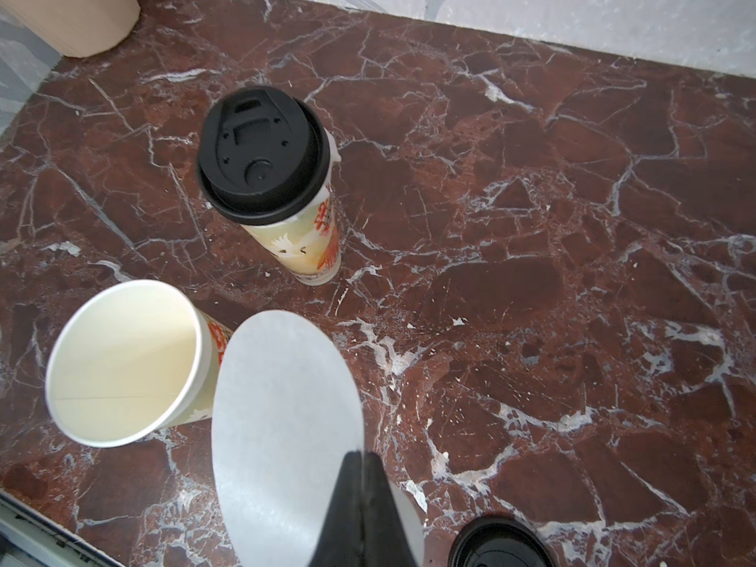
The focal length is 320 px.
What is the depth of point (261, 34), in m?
0.503
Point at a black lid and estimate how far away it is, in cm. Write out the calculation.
Position in the image: (262, 153)
Edges: (231, 94), (291, 215)
Size in pixels = sqrt((291 - 231)**2 + (215 - 94)**2) = 135 px
Actual size ~ 8.4 cm
Distance = focal length * actual size / size in pixels = 320 * 8.4 / 135 = 19.9 cm
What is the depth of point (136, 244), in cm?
40.6
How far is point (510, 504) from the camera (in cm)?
28.8
